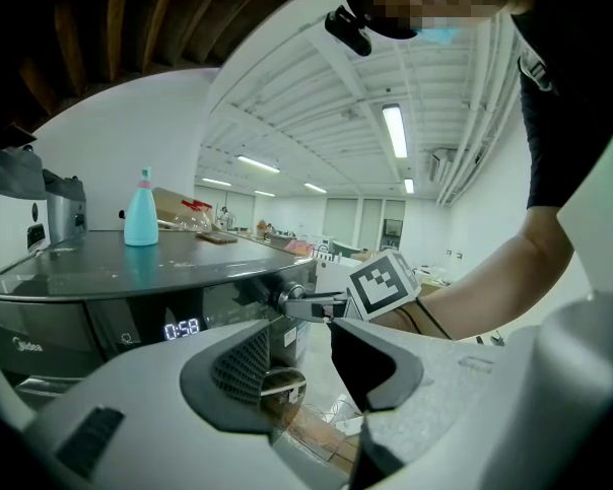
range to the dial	26 centimeters
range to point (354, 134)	236 centimeters
